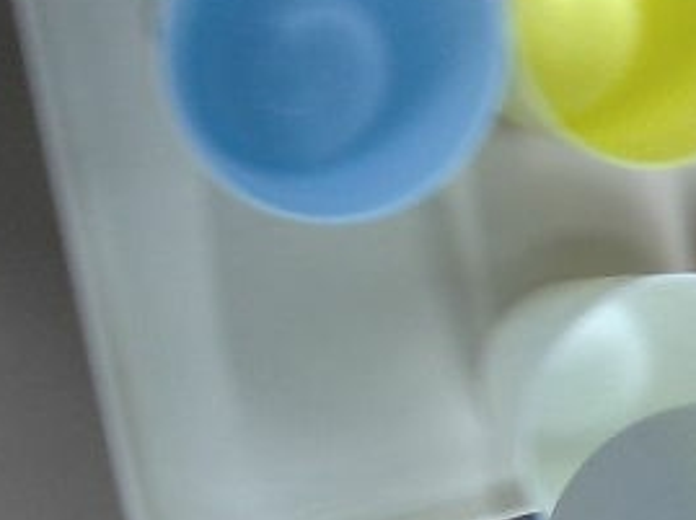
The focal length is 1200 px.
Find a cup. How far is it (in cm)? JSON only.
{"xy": [337, 11], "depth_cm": 33.8}
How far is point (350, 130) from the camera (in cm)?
34.3
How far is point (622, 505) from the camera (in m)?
0.174
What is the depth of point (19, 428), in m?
0.343
